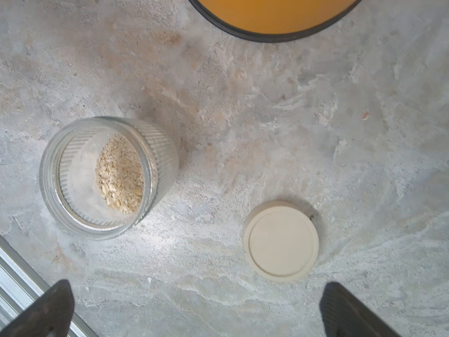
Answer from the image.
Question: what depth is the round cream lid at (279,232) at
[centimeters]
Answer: 28.0 centimeters

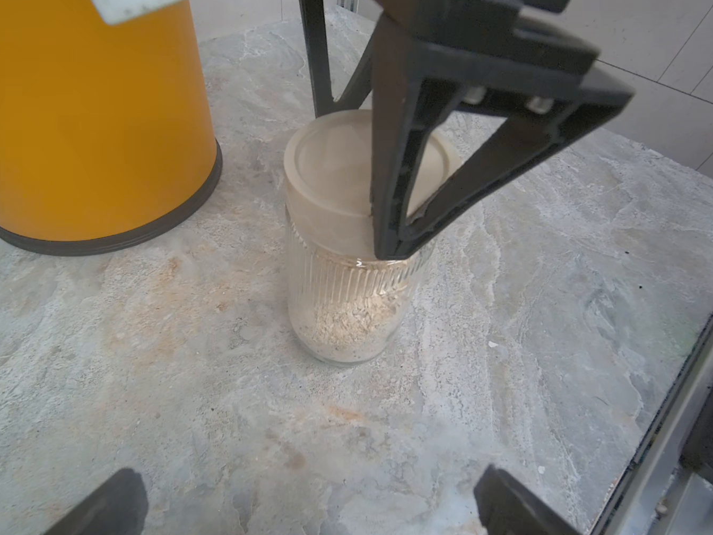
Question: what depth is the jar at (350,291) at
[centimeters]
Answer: 17.9 centimeters

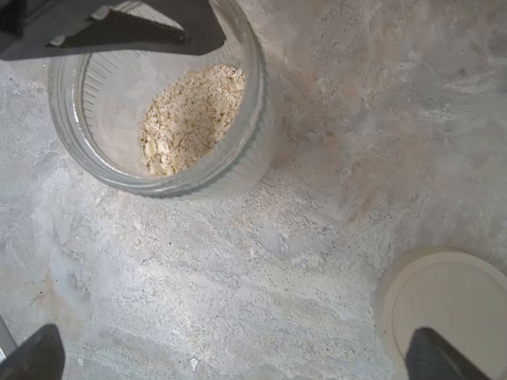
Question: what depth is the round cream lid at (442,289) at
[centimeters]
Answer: 21.1 centimeters

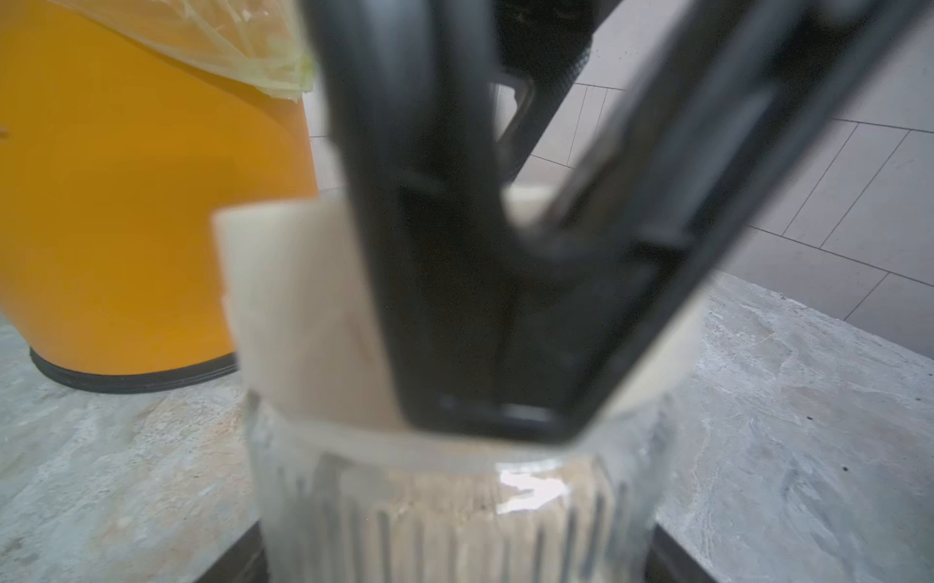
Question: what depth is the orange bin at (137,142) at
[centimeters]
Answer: 15.8 centimeters

